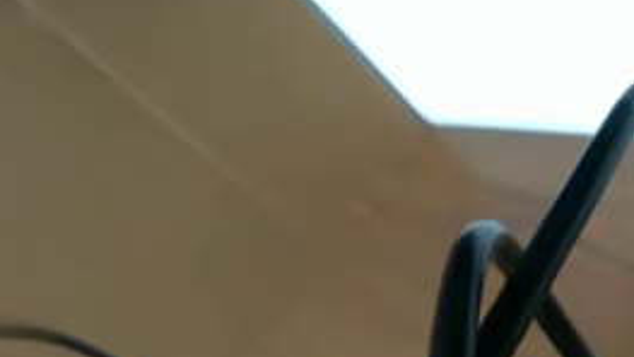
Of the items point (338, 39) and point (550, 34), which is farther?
point (338, 39)

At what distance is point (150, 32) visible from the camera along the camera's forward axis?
0.887 metres

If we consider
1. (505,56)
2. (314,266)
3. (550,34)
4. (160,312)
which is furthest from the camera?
(314,266)

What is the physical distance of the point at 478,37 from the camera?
75.3 centimetres

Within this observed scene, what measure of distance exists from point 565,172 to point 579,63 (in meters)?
0.125

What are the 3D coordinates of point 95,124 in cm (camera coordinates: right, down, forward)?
(-23.4, -5.8, 87.6)

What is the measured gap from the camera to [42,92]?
0.854 metres

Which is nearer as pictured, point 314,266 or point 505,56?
point 505,56

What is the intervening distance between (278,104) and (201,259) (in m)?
0.203

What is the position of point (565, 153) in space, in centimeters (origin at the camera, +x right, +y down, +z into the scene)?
(25.2, -2.6, 76.9)

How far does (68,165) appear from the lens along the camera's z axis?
87.2cm

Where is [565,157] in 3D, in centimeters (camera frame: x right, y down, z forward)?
(25.1, -2.1, 76.6)

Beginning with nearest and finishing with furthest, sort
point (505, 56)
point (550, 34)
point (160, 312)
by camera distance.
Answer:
point (550, 34), point (505, 56), point (160, 312)

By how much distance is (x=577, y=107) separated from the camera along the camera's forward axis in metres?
0.730

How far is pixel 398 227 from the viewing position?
2.998 feet

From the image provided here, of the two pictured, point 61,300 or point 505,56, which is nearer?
point 505,56

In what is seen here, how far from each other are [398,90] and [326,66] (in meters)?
0.104

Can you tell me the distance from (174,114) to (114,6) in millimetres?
131

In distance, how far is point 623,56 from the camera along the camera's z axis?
613mm

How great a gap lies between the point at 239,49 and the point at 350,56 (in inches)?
5.51

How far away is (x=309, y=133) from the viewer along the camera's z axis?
969mm

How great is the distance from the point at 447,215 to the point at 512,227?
111 mm

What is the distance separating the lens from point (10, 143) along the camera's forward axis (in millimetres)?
849
